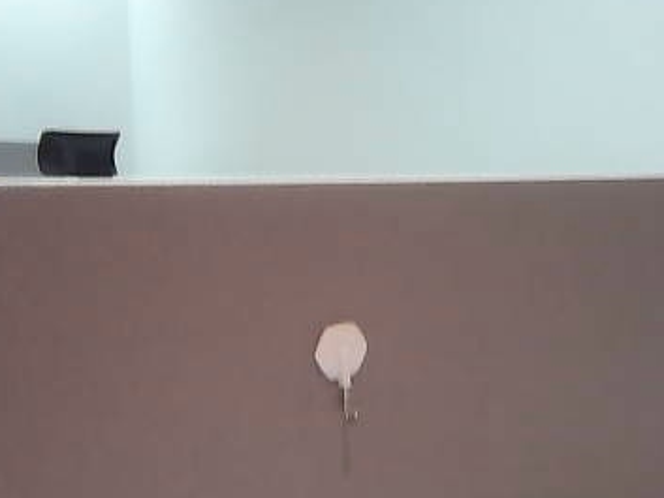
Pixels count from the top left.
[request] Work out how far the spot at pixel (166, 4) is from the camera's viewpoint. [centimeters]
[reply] 372.8 centimeters
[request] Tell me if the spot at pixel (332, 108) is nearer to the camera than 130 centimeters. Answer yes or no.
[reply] No
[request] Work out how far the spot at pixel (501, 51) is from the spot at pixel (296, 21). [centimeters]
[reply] 101.2 centimeters
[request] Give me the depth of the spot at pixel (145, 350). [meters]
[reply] 0.399 meters
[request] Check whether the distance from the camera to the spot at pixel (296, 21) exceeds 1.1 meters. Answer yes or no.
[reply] Yes
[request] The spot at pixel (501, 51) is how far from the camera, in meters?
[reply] 1.847 meters
